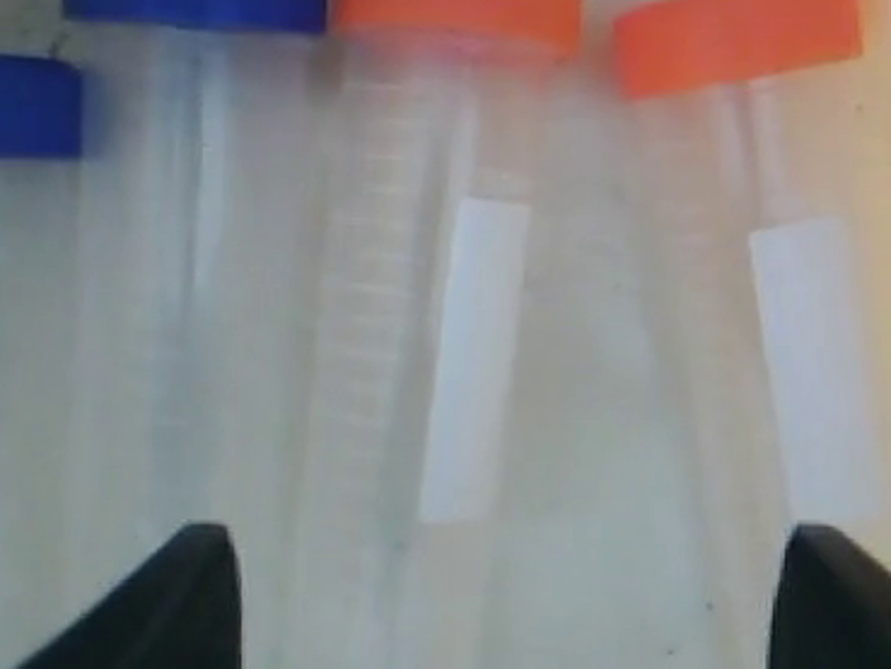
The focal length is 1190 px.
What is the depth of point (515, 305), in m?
0.185
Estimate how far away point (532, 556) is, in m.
0.189
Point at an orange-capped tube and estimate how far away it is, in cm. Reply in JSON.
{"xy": [457, 25], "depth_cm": 15.9}
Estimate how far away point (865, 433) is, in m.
0.191
